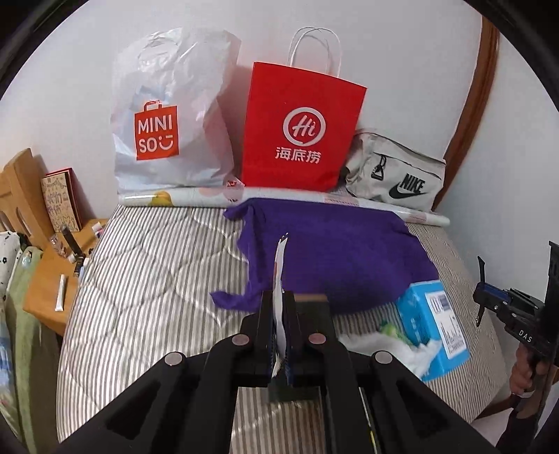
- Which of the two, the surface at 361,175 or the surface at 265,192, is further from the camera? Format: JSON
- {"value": "surface at 361,175"}
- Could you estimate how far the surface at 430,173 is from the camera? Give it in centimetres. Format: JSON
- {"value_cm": 46.1}
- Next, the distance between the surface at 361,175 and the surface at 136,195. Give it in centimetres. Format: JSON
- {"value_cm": 49.9}
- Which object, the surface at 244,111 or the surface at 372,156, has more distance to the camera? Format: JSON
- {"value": "surface at 372,156"}
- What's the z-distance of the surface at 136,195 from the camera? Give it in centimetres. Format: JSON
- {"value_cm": 34.6}
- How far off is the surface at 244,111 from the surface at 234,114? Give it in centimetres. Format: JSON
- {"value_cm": 1.9}
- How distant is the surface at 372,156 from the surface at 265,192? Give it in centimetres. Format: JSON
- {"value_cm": 28.3}
